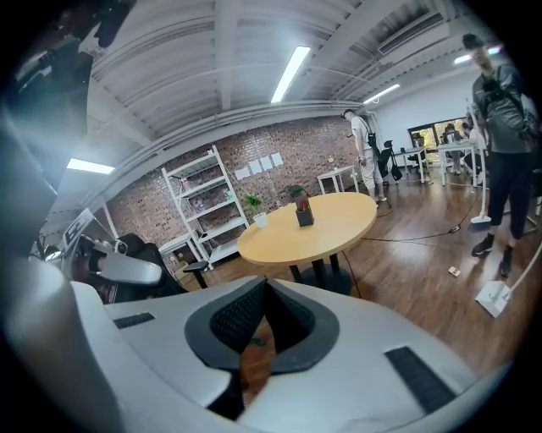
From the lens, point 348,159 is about 3.30 metres away.
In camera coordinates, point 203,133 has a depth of 2.31 metres.
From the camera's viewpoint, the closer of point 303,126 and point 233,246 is point 233,246.
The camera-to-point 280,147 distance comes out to 2.78 metres.
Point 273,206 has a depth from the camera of 2.92 metres.
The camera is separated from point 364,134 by 1.57 metres.
